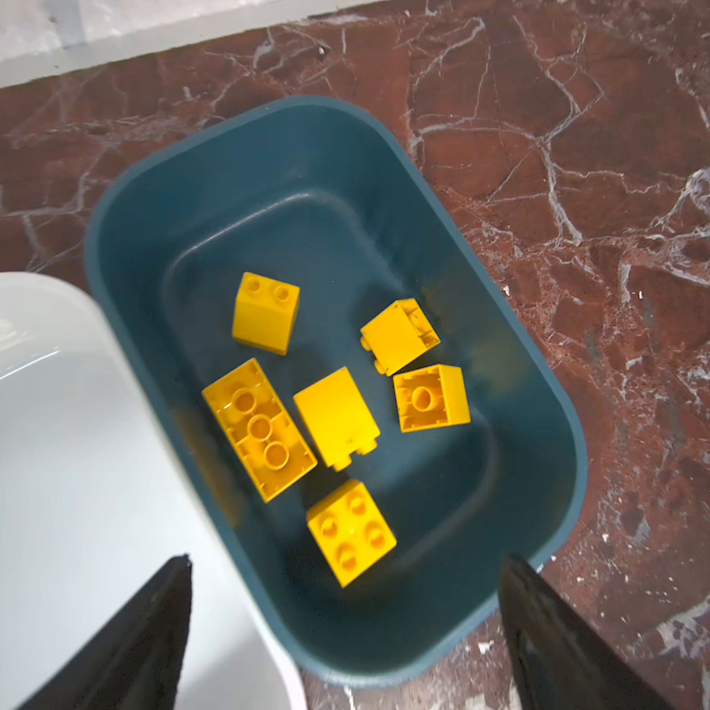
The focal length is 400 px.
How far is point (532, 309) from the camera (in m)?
0.27
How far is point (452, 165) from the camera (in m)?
0.29
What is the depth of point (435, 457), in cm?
24.0
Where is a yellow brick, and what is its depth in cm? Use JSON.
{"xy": [261, 432], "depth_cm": 21.2}
